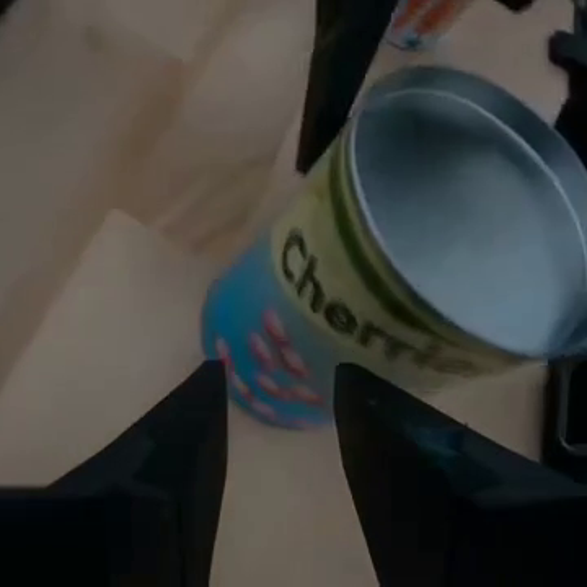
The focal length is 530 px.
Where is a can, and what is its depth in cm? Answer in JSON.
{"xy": [428, 274], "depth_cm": 9.8}
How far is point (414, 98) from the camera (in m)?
0.114
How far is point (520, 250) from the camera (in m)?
0.110
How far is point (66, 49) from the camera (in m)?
0.204
